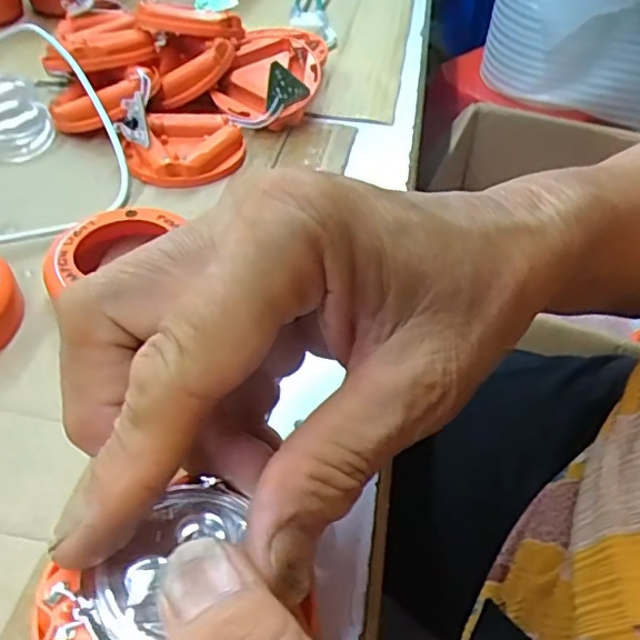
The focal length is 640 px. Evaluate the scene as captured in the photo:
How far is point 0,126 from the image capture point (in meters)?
0.347

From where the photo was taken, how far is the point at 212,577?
130 millimetres

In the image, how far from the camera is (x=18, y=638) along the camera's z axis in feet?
0.579

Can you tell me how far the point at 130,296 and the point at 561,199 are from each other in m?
0.132

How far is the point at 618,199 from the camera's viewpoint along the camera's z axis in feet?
0.711

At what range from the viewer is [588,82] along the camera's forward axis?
932 mm

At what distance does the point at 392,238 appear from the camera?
0.491ft

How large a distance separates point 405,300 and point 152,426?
2.55 inches

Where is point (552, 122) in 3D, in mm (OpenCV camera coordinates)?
(303, -257, 830)

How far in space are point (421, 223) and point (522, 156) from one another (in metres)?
0.748

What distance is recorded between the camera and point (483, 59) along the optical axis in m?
1.079

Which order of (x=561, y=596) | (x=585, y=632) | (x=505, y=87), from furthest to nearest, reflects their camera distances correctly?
(x=505, y=87), (x=561, y=596), (x=585, y=632)

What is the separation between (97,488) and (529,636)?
0.725ft

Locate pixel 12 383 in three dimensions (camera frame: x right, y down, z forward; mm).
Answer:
(-114, 24, 236)

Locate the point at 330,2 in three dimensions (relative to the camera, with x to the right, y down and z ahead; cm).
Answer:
(0.9, -26.4, 52.9)

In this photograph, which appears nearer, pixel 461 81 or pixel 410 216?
pixel 410 216

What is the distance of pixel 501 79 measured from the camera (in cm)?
100.4

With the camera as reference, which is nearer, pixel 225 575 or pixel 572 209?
pixel 225 575

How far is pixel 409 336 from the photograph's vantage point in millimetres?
154

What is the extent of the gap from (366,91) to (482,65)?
0.757 m

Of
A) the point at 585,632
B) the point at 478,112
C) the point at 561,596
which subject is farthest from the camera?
the point at 478,112

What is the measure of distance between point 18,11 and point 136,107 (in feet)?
0.717

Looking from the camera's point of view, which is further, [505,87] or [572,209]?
[505,87]
